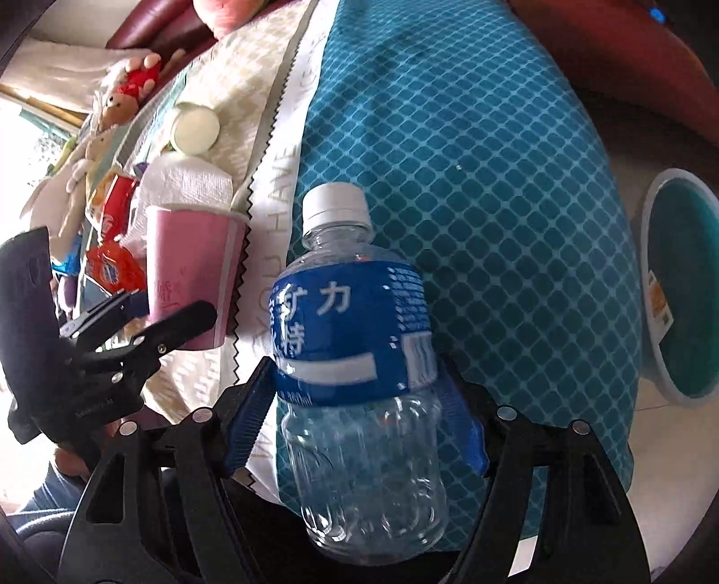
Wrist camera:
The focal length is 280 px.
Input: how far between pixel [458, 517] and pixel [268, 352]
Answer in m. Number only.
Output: 0.156
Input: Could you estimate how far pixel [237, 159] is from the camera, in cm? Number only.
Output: 21.3
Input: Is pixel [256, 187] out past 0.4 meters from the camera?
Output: no
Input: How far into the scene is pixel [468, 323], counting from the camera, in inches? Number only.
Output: 4.9
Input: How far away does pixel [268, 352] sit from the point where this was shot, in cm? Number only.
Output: 16.4
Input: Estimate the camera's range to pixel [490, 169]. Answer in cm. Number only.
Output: 12.8
